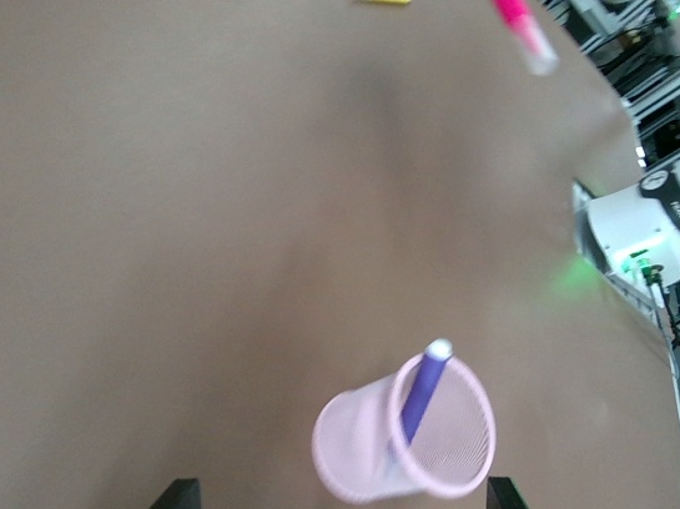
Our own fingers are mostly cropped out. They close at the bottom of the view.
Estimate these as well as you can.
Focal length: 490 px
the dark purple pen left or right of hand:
right
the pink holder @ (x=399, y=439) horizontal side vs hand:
right
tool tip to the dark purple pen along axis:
13.8 centimetres
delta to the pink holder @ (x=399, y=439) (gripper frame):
right 2.5 centimetres, then down 3.0 centimetres, then forward 12.4 centimetres
